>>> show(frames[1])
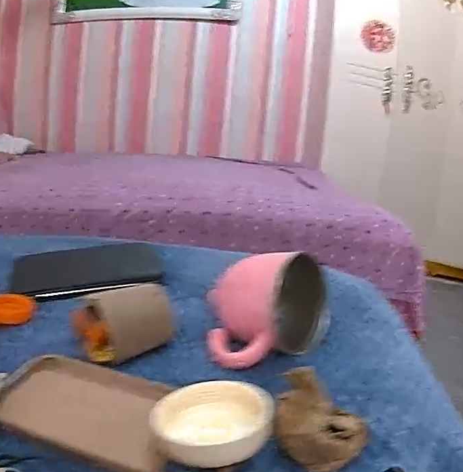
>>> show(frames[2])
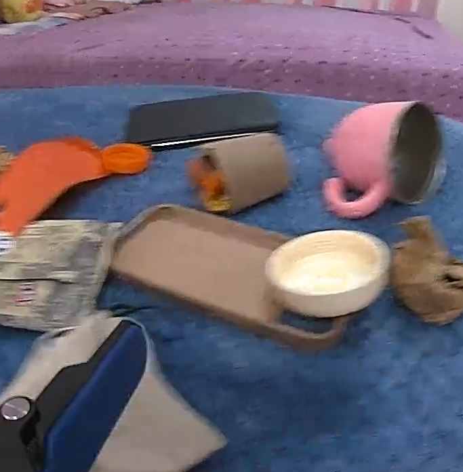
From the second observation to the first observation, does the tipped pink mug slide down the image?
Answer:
Yes
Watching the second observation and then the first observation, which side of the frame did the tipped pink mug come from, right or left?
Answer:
Right
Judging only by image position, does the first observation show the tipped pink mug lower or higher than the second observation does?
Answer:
Lower
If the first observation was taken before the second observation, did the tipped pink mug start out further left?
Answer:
Yes
